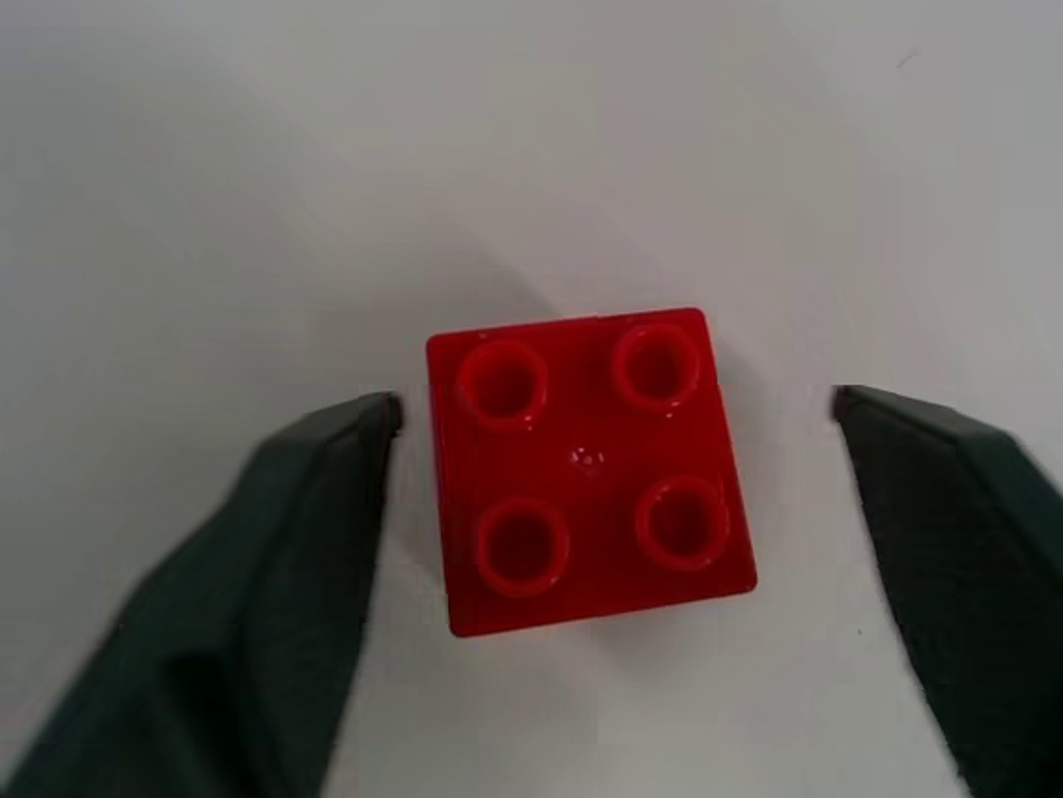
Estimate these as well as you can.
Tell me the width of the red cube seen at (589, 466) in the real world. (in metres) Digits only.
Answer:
0.036
